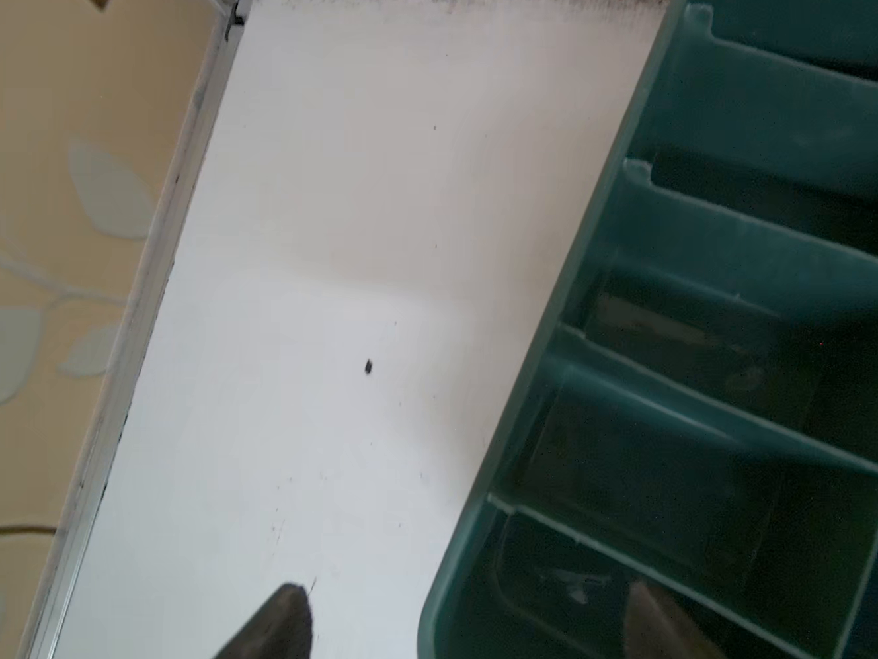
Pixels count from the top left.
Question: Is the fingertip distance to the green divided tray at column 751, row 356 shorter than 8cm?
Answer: no

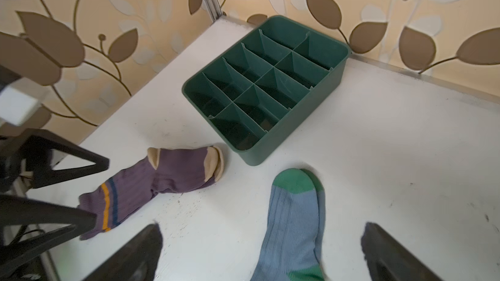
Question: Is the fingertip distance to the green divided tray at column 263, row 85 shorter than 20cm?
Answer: no

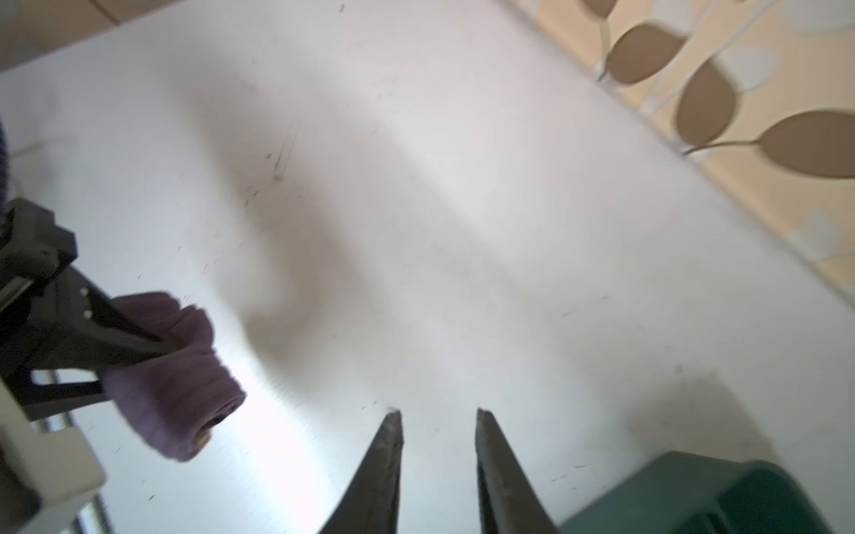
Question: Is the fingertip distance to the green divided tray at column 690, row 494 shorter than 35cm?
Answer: yes

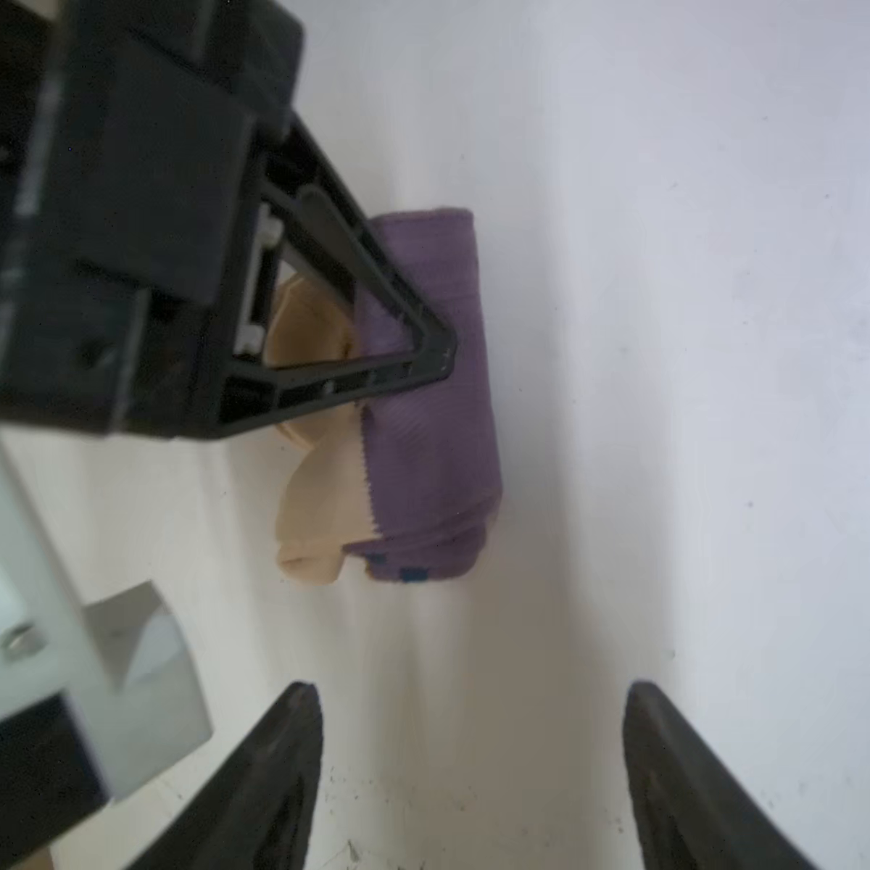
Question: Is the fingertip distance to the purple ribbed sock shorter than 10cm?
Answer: yes

